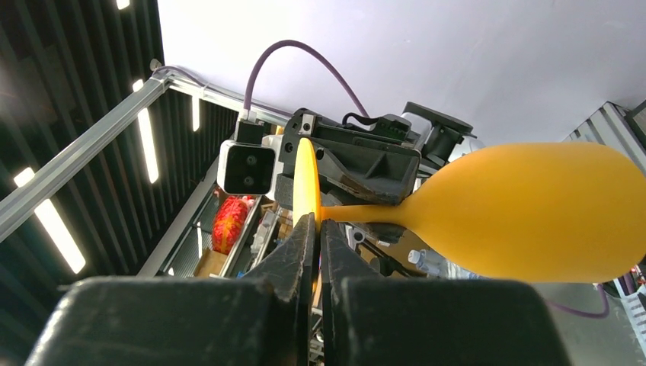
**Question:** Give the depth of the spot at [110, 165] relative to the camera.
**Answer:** 2.93 meters or so.

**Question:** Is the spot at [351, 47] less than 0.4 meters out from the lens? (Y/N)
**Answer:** N

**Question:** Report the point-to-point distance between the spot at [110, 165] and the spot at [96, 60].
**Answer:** They're about 0.96 meters apart.

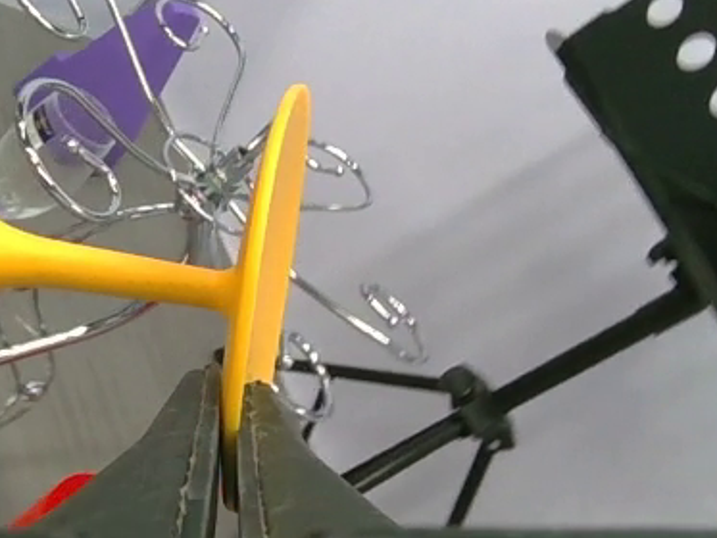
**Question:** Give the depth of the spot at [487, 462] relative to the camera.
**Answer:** 0.63 meters or so.

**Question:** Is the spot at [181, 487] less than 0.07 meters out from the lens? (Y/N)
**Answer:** N

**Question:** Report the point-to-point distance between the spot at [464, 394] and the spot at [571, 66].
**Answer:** They're about 0.24 meters apart.

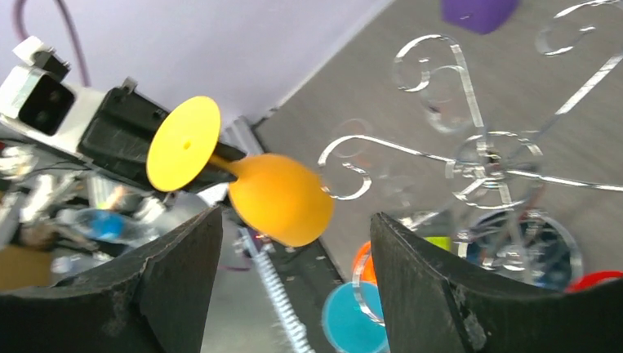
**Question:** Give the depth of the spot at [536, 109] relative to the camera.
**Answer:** 0.55 meters or so.

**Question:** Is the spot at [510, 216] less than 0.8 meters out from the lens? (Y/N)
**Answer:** Y

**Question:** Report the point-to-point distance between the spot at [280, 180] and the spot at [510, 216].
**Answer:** They're about 0.36 meters apart.

